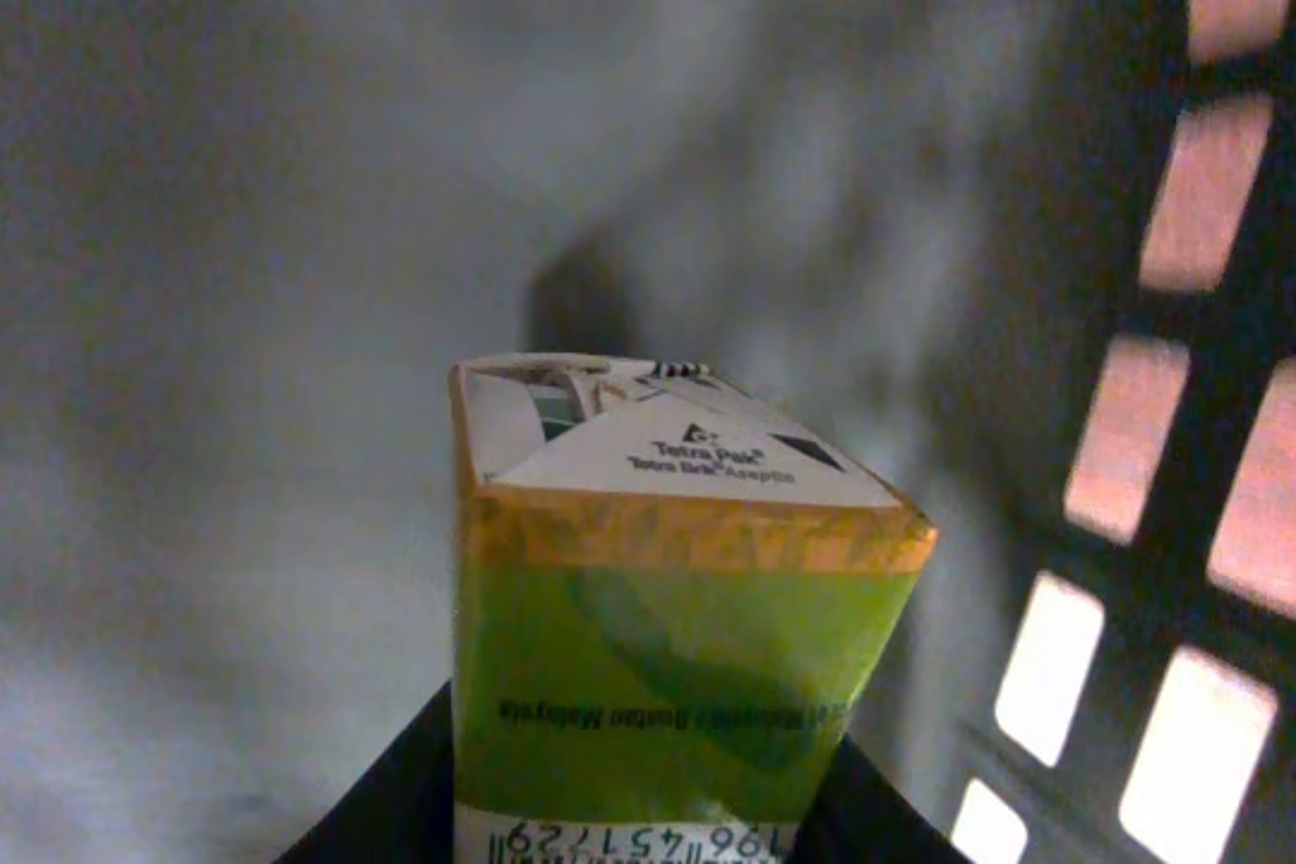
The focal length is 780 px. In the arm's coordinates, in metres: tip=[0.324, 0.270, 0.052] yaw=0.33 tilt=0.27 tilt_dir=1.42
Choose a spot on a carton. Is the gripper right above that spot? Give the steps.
Carton: pixel (690, 550)
Spot straight below the gripper: (595, 601)
Offset right in the picture ≈ 0.001 m
Offset up in the picture ≈ 0.034 m
Picture right, in the arm's axes = (cos(yaw), sin(yaw)) = (cos(0.33), sin(0.33)) = (0.946, 0.324)
Picture up, in the arm's axes = (-sin(yaw), cos(yaw)) = (-0.324, 0.946)
Move = offset right · picture right + offset up · picture up = 0.001 · (0.946, 0.324) + 0.034 · (-0.324, 0.946) = (-0.010, 0.032) m
Target = tip + move = (0.324, 0.270) + (-0.010, 0.032) = (0.314, 0.302) m
Length of the move = √((-0.010)² + 0.032²) = 0.034 m
Lined up (within 0.02 m)? 0.034 ≥ 0.02, so no
